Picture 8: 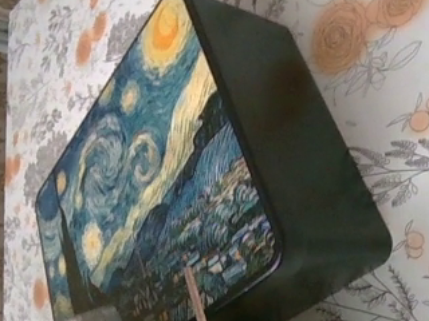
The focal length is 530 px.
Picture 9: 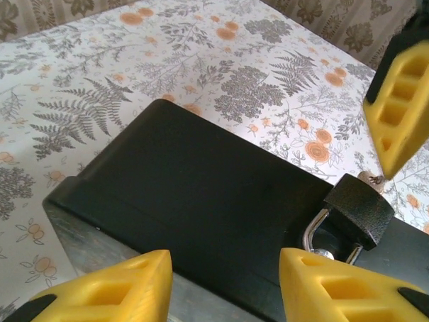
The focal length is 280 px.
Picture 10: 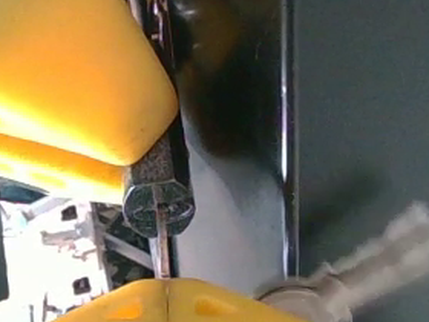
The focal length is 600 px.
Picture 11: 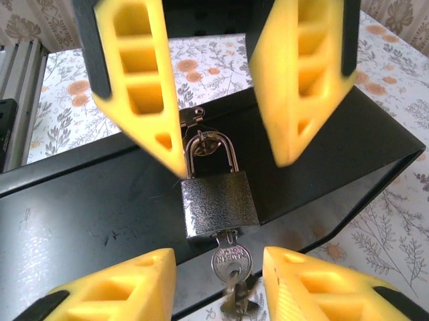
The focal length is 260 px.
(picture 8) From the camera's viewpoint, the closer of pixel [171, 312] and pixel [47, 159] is pixel [171, 312].
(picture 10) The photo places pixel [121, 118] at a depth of 9.5 centimeters.
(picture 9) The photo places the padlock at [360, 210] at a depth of 13.3 centimeters.
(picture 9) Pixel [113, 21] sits 48.9 centimeters from the camera.
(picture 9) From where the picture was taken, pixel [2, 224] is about 26.5 centimeters away.
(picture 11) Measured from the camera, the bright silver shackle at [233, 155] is 13.6 centimeters away.
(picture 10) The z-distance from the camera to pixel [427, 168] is 10.3 centimeters.
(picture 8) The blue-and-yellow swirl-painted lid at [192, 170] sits 26.8 centimeters from the camera.
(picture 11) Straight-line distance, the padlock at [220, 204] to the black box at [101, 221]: 6.0 centimeters.
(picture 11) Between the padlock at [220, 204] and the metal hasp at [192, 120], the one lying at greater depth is the metal hasp.
